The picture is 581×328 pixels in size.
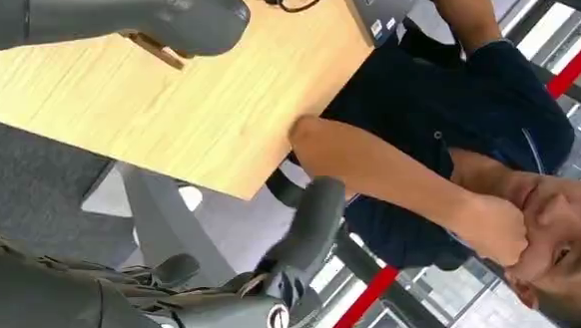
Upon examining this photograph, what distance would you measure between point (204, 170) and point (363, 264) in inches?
116.34

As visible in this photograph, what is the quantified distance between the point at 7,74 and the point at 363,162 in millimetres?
445

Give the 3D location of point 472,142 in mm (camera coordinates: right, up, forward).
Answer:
(301, 38, 756)

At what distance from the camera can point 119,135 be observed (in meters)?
0.405

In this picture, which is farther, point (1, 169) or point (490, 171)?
point (1, 169)

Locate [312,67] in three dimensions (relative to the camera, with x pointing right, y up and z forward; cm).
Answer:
(2.8, 12.8, 57.3)

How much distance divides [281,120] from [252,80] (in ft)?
0.379

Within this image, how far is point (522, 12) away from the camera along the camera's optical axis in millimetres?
3214

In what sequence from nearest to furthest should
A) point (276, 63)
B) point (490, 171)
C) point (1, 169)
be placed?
point (276, 63)
point (490, 171)
point (1, 169)

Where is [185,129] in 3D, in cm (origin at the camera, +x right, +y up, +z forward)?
(-11.7, 3.9, 46.8)

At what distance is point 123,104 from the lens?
38.3cm

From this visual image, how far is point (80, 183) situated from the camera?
1401mm

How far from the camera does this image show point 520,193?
0.642 m

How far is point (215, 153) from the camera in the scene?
21.26 inches

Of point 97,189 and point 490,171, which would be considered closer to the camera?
point 490,171

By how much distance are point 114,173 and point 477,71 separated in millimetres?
1135

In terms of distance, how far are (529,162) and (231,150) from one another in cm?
50.5

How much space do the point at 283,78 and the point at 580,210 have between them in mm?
405

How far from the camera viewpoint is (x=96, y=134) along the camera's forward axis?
38.4 cm

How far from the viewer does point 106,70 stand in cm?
34.6

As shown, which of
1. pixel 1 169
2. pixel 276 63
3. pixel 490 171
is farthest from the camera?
pixel 1 169

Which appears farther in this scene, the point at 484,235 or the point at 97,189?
the point at 97,189

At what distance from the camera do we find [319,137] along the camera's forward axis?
623 mm
